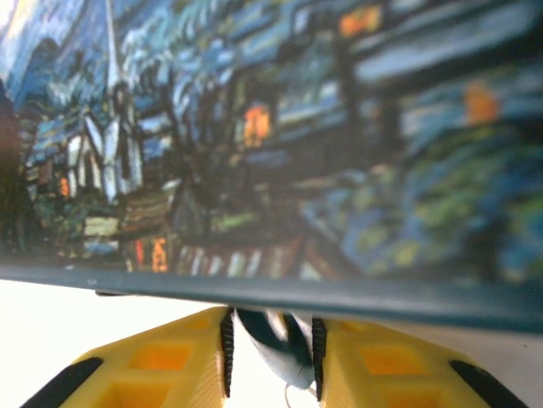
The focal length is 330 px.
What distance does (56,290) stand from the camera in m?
0.234

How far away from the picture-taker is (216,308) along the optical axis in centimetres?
8.7

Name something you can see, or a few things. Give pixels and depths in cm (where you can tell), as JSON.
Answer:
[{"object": "padlock", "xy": [265, 333], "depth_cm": 8.2}, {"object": "box", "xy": [280, 153]}]

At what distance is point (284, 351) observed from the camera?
0.082 m

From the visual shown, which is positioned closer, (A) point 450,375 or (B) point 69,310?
(A) point 450,375

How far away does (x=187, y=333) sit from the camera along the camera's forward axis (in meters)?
0.074

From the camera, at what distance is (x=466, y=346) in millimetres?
83

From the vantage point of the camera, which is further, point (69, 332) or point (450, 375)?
point (69, 332)

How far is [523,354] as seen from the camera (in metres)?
0.077

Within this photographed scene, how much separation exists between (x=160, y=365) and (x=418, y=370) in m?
0.052

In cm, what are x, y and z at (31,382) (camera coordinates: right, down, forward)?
(-19.0, 14.3, 26.4)

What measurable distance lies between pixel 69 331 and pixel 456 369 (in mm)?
237

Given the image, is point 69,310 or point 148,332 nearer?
point 148,332

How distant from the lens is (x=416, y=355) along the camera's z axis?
0.215ft

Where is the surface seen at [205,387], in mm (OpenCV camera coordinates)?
(-12, 33, 61)

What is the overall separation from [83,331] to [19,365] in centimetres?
13.3

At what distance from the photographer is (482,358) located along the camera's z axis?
8.1 cm

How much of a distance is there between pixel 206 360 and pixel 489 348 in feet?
0.223
